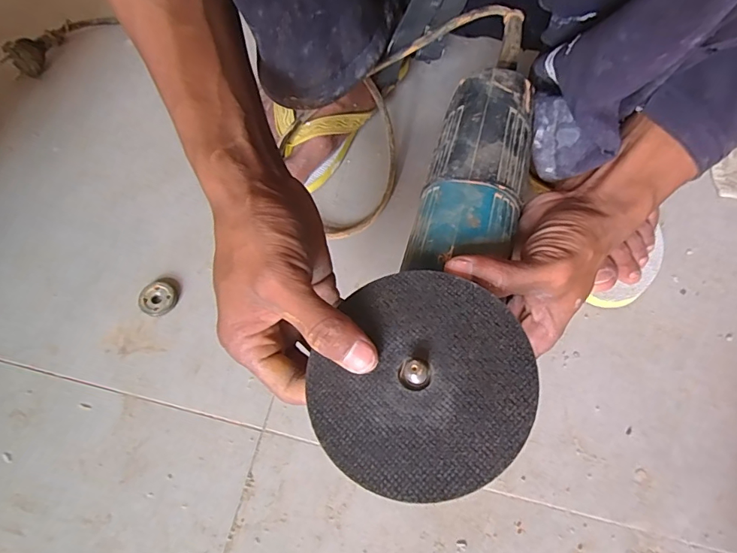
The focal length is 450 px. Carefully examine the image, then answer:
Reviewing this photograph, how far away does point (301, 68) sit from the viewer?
292mm

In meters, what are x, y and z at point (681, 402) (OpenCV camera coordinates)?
(0.248, 0.100, 0.363)

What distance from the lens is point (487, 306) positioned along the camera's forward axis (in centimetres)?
21.6

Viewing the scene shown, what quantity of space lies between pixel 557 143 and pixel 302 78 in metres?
0.171

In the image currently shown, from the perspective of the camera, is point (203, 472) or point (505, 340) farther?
point (203, 472)

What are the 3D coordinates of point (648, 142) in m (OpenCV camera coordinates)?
(0.160, -0.076, 0.261)

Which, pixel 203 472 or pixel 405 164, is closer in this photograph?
pixel 203 472

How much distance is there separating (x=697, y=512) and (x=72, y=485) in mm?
457

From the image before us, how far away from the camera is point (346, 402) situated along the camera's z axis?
21.0 centimetres

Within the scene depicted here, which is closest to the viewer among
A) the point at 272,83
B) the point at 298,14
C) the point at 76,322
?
the point at 298,14

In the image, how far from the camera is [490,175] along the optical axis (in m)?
0.269

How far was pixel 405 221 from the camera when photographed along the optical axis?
16.62 inches

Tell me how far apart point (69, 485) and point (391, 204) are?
1.122 feet

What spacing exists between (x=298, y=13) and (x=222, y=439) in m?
0.296

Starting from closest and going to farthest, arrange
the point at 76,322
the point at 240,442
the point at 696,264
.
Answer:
the point at 240,442, the point at 76,322, the point at 696,264

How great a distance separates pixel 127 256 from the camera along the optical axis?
40.1 cm

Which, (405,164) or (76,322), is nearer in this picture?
(76,322)

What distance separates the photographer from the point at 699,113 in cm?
25.1

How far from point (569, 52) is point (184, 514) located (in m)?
0.380

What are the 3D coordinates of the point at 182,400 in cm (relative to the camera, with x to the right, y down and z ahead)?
(-14.6, 9.7, 35.0)

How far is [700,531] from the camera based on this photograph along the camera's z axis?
12.92 inches

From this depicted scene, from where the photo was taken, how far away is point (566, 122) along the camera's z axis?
0.939 feet

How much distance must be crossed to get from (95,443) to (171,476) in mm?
65
